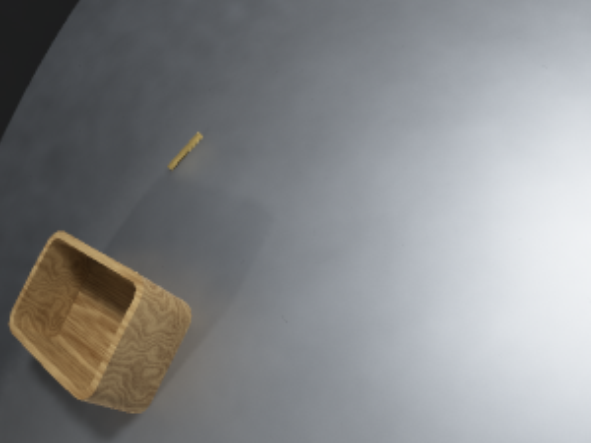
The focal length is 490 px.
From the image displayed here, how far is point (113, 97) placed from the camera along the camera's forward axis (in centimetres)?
46.6

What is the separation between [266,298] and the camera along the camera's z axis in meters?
0.28

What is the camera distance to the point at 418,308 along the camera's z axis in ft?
0.78

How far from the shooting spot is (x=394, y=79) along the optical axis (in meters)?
0.32

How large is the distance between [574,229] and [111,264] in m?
0.26

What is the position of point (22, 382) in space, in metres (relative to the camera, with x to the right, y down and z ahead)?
(-0.223, 0.122, 0.334)

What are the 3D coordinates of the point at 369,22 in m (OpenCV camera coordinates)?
(0.055, -0.159, 0.362)

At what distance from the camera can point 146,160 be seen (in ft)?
1.27

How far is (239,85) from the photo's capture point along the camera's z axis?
0.38 metres

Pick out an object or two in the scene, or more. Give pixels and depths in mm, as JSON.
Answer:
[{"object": "tray", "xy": [89, 319], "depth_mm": 326}]

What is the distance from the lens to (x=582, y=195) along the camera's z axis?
0.23 metres

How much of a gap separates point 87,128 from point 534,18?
41.4 centimetres

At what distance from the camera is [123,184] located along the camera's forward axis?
0.39m
